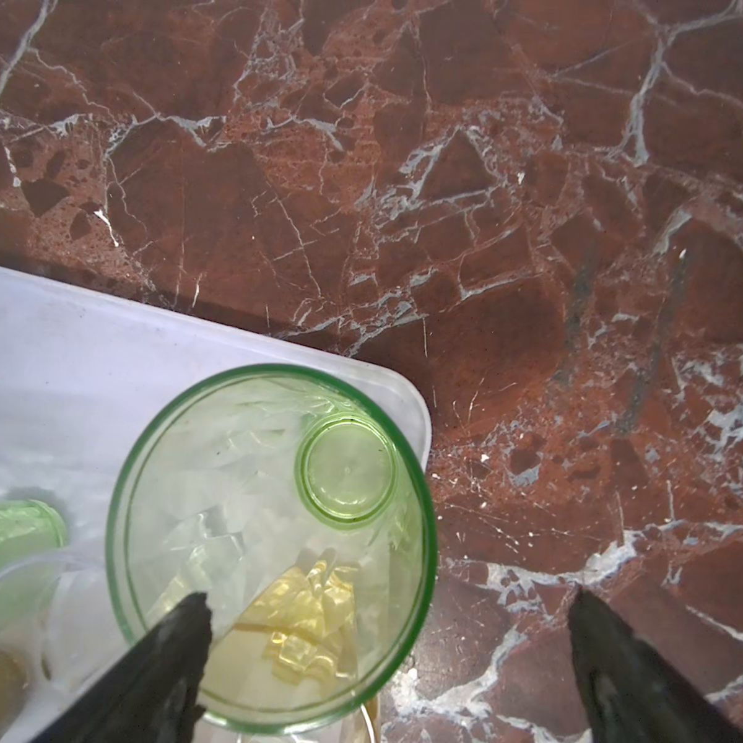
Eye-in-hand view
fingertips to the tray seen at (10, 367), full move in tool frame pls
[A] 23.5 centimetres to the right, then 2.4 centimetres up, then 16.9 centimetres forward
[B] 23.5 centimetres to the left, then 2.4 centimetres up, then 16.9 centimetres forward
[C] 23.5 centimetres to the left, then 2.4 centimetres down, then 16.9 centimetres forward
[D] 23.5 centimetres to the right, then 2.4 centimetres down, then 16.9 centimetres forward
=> C
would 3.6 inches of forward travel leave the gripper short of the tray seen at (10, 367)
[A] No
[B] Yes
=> B
